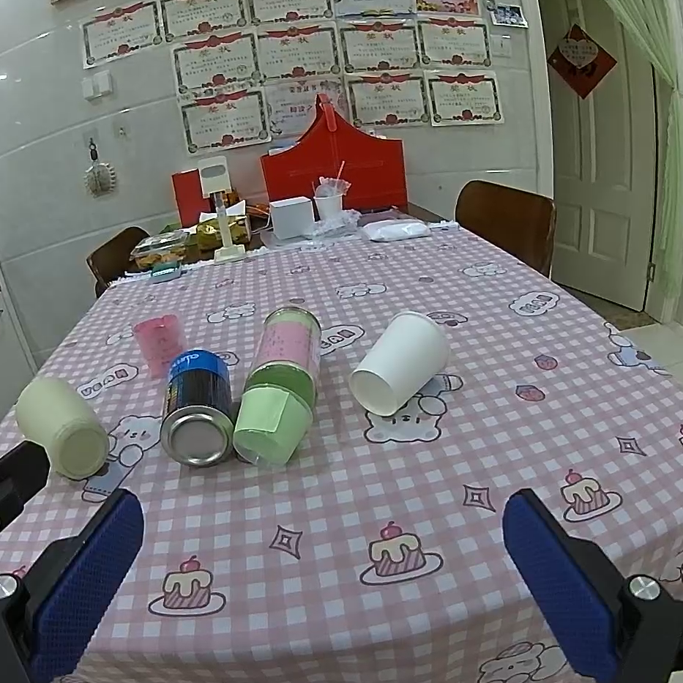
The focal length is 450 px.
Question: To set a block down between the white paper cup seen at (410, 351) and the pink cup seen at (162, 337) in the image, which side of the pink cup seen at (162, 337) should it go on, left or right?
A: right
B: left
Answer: A: right

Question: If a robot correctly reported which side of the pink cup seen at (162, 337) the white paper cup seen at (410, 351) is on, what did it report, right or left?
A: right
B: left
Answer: A: right

